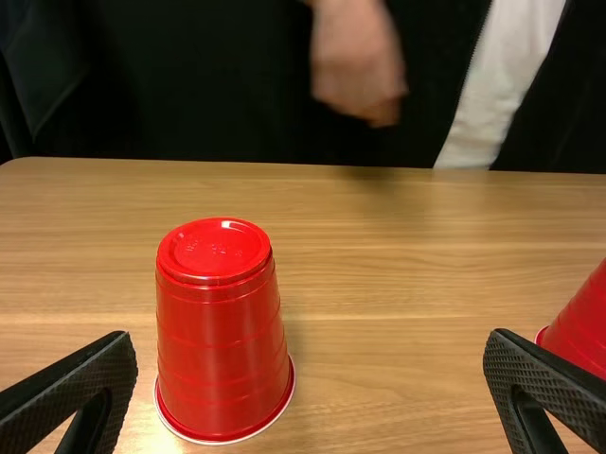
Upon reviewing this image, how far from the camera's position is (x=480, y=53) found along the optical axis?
58.1 cm

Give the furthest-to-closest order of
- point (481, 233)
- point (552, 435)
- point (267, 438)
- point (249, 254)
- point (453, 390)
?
point (481, 233), point (453, 390), point (267, 438), point (249, 254), point (552, 435)

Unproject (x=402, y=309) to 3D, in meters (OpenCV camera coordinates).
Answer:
(0.087, 0.076, 0.333)

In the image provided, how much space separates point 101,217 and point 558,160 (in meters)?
0.764

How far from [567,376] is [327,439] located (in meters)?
0.199

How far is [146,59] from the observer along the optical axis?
57.3 centimetres

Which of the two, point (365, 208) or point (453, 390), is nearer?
point (453, 390)

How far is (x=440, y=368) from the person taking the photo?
11.01 inches

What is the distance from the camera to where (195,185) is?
1.720ft

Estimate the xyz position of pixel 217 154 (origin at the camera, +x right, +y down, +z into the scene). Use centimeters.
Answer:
(-15.7, -12.5, 65.4)

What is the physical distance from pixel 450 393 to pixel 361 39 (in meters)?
0.338

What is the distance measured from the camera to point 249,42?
0.565m

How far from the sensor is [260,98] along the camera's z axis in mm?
609

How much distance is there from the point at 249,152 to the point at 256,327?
49.5 cm

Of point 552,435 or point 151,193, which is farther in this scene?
point 151,193

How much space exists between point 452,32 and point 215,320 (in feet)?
1.888

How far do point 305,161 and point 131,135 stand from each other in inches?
11.98

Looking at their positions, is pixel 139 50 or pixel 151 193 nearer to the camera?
pixel 151 193

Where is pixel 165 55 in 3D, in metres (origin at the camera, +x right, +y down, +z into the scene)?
(-0.219, -0.265, 0.572)

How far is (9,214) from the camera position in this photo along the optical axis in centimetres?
43.0

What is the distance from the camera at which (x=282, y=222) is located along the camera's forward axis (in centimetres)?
45.2

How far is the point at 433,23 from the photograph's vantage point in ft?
1.823

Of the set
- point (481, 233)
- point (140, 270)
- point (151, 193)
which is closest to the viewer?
point (140, 270)
